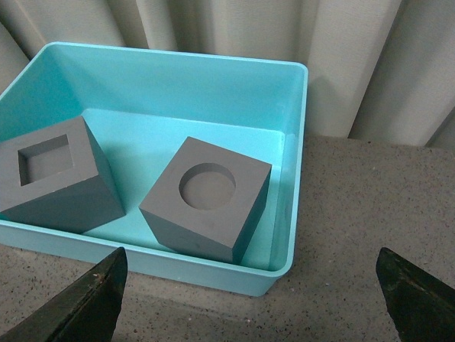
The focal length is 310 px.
<question>Were the photo reflected across its vertical midline, where would the box at (143, 99) end up, right or left?</question>
<answer>right</answer>
<question>In which direction, right or left, would the box at (143, 99) travel across the frame if it were brought toward the middle?</question>
<answer>right</answer>
